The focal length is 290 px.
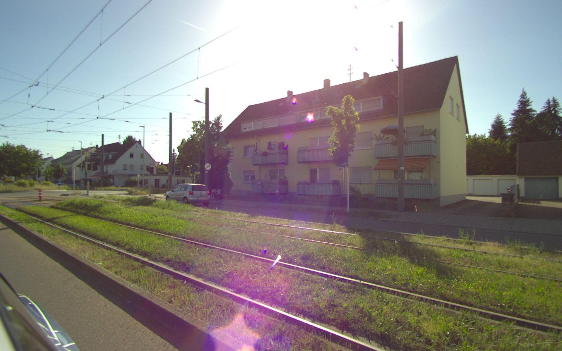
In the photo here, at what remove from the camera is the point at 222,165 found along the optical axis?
30311mm

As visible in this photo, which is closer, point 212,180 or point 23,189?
point 212,180

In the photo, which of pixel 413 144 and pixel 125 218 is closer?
pixel 125 218

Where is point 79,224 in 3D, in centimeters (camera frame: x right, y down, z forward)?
(-638, 159, 946)

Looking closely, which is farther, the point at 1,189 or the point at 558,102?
the point at 558,102

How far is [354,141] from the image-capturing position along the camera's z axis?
15240mm

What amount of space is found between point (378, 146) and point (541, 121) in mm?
36801

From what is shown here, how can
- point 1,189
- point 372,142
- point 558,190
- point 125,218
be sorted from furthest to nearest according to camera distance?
point 1,189
point 558,190
point 372,142
point 125,218

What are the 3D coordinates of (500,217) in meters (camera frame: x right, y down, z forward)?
(10.09, 1.87, 13.15)

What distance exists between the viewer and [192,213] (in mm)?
14086

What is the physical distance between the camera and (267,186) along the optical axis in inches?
1125

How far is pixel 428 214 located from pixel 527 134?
39.0 meters

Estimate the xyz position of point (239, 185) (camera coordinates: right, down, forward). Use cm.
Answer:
(-422, 122, 3317)

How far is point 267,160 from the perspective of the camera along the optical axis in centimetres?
2852

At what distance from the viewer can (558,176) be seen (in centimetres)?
2527

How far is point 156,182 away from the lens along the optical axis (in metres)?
68.4

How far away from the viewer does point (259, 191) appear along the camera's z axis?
29.2 m

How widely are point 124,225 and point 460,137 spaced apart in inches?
1080

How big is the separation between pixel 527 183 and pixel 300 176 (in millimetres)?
20849

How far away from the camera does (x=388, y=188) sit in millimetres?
20856

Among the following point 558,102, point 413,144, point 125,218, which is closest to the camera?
point 125,218

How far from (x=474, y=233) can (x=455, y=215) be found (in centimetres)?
579

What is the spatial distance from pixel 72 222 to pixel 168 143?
91.1ft
